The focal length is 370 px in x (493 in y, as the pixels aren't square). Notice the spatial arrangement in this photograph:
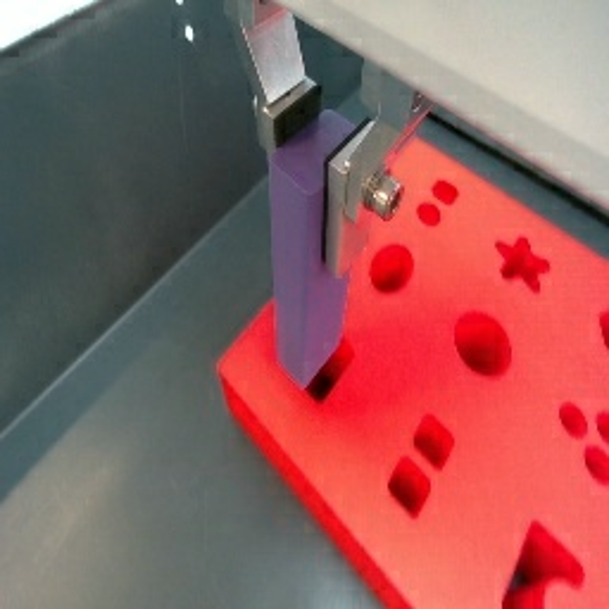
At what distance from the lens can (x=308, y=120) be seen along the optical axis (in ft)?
0.438

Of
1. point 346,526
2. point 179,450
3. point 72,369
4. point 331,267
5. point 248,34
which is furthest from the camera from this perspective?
point 72,369

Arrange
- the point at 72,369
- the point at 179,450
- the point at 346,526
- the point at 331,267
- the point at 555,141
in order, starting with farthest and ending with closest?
the point at 72,369 → the point at 179,450 → the point at 346,526 → the point at 331,267 → the point at 555,141

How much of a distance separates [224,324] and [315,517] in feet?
0.425

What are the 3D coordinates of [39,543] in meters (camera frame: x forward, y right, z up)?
(0.227, -0.160, -0.111)

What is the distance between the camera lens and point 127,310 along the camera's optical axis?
30.1 cm

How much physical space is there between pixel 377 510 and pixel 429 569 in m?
0.031

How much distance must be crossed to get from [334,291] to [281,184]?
0.054 meters

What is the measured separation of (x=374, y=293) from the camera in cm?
24.8

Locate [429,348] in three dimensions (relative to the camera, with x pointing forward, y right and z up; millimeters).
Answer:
(230, 82, -21)

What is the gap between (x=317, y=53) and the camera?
1.214 feet

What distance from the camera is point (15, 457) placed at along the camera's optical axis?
250mm

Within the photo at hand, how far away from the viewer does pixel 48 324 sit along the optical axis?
0.260 m

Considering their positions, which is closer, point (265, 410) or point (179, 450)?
point (265, 410)

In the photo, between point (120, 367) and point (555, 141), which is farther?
point (120, 367)

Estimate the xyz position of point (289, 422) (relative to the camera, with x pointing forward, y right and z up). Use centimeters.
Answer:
(21.1, -0.5, -5.0)

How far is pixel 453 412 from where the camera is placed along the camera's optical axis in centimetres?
21.2

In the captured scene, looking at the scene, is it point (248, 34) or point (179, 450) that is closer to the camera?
point (248, 34)

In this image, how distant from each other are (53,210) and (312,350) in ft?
0.616

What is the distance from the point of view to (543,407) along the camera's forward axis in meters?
0.213

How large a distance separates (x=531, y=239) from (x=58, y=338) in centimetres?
35.0

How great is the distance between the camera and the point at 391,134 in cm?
10.4

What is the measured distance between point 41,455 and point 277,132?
0.242 m
